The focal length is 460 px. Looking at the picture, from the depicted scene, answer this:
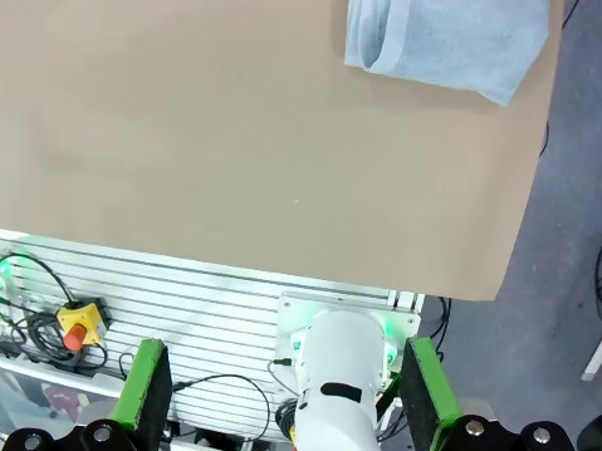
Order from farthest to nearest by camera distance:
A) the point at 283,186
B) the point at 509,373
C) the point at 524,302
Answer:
the point at 509,373 > the point at 524,302 > the point at 283,186

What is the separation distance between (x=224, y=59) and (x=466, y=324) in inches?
58.49

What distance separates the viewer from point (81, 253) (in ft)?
2.620

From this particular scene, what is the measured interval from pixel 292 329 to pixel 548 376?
150.2 centimetres

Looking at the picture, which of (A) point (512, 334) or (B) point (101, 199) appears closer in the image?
(B) point (101, 199)

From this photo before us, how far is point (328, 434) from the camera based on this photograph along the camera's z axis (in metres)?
0.537

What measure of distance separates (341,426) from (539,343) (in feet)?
4.741

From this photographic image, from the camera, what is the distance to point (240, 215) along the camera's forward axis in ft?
1.834

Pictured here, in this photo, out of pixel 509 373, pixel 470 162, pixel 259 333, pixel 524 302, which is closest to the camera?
pixel 470 162

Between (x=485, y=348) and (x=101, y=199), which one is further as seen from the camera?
(x=485, y=348)

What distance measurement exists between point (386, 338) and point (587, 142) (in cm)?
107.2

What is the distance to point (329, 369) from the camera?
642 millimetres

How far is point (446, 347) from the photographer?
5.597ft

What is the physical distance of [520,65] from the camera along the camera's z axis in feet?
1.277

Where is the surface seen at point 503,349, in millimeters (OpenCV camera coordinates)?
(824, 491, 1674)

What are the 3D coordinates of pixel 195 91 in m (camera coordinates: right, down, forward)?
(-0.119, -0.155, 0.498)

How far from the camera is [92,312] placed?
81.1cm

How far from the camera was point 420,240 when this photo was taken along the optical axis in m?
0.540

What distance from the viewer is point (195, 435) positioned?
1.015 m

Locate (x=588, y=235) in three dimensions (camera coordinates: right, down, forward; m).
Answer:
(1.038, 0.026, 1.415)

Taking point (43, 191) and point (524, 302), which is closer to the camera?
point (43, 191)

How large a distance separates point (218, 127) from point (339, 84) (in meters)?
0.148

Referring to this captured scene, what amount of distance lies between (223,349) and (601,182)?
133.9cm
